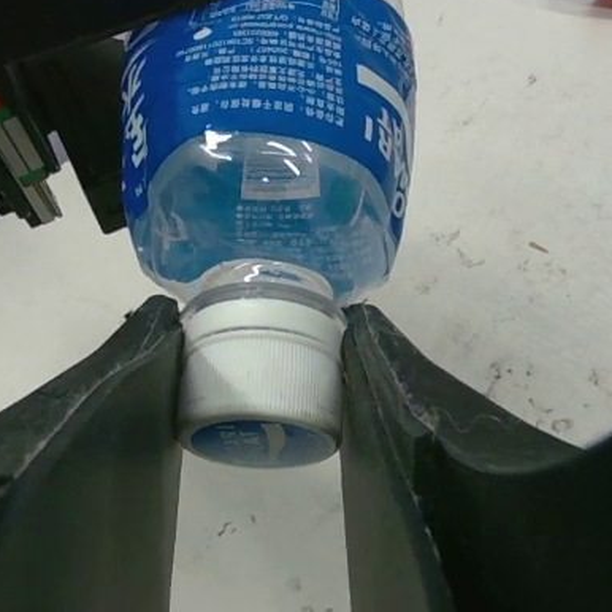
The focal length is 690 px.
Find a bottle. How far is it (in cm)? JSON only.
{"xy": [270, 84], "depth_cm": 14.1}
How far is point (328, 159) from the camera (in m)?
0.136
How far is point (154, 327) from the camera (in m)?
0.122
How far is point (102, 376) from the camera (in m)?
0.097
